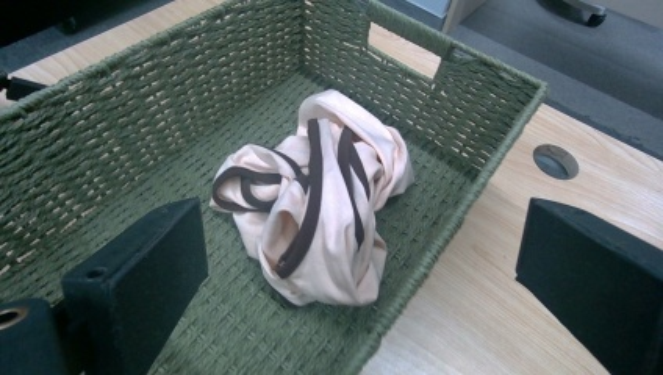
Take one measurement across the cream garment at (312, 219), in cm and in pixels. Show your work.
Actual size ~ 15.3 cm
Opposite edges: (259, 259), (405, 149)
Apparent size = sqrt((405 - 259)**2 + (259 - 149)**2) = 183 px
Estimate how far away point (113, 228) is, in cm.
29.1
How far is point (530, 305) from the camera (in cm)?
28.4
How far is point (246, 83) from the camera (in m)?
0.364
